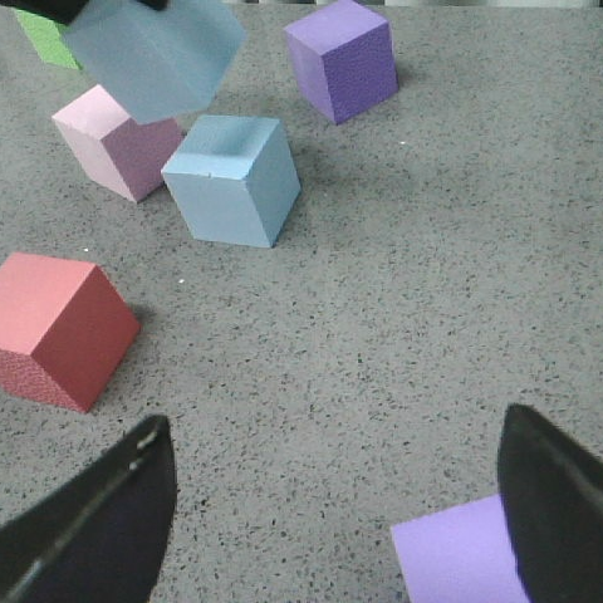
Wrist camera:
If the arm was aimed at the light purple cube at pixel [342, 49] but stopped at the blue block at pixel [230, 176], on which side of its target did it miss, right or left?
Left.

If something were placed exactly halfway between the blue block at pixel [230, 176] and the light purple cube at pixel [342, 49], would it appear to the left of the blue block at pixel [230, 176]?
No.

